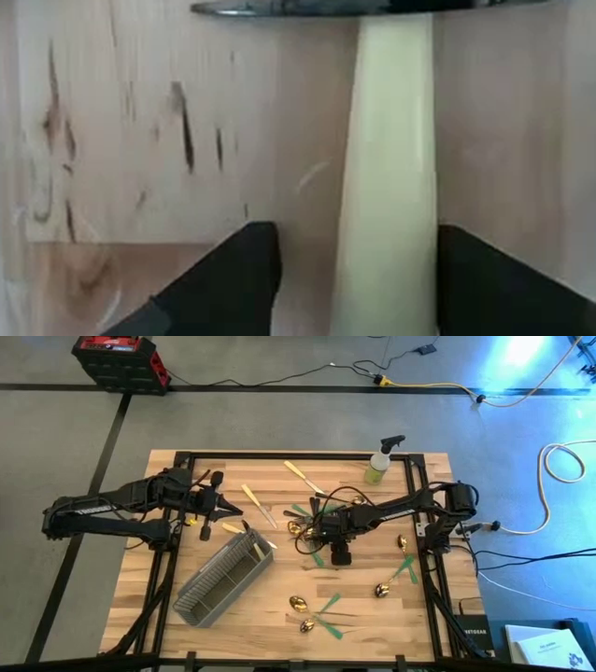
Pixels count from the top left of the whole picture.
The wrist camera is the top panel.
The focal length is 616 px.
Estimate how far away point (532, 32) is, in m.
0.10
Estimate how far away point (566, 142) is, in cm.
9.9
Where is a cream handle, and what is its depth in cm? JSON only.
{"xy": [385, 187], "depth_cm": 9.2}
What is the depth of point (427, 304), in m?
0.09
